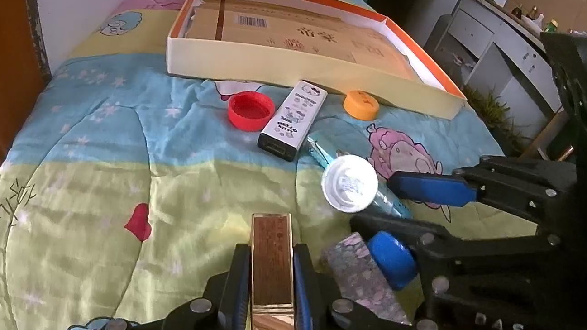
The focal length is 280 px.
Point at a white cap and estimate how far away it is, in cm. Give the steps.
Pixel: (350, 184)
Opposite edges: (329, 163), (369, 203)
Apparent size = √((369 − 329)² + (203 − 163)²) = 57 px
True size ≈ 3.2 cm
Depth = focal length × true size ÷ apparent size = 280 × 3.2 ÷ 57 = 15.7 cm
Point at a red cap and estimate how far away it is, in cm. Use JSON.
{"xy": [252, 110], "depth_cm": 18.3}
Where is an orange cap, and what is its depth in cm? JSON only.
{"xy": [360, 104], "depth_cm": 20.7}
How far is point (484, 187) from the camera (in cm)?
12.8
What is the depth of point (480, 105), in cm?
108.4
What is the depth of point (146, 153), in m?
0.15
